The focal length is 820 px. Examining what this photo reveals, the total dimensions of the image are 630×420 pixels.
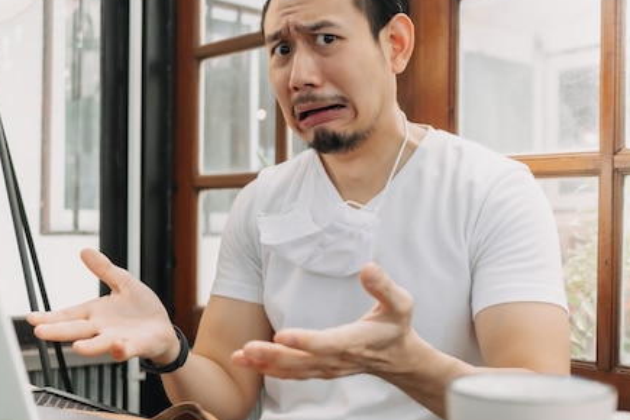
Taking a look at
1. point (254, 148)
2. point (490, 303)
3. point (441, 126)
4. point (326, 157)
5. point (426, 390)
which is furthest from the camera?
point (254, 148)

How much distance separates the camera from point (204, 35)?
2351 mm

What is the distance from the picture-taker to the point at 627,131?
1.36m

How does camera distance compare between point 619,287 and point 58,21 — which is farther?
point 58,21

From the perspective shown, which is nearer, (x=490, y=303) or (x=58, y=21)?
(x=490, y=303)

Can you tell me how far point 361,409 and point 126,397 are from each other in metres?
1.40

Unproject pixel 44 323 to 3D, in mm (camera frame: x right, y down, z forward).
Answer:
(-288, 121, 895)

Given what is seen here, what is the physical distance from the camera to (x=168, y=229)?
7.95ft

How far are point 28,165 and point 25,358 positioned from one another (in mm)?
538

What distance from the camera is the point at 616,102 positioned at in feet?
4.46

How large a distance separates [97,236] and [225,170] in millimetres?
437

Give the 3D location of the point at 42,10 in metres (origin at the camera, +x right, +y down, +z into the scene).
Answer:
(-0.74, -0.55, 2.31)

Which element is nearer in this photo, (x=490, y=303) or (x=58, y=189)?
(x=490, y=303)

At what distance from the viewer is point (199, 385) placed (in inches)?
47.3

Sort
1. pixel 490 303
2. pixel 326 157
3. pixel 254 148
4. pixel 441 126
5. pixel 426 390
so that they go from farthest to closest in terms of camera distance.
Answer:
1. pixel 254 148
2. pixel 441 126
3. pixel 326 157
4. pixel 490 303
5. pixel 426 390

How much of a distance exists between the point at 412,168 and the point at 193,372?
17.2 inches

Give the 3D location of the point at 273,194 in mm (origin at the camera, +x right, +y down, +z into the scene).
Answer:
(-69, -25, 1371)

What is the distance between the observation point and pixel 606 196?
137cm

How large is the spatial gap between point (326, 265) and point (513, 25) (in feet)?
2.14

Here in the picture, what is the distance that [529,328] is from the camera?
1.02m

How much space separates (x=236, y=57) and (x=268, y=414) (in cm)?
126

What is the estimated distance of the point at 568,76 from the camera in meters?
1.46

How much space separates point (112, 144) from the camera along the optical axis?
7.83 feet
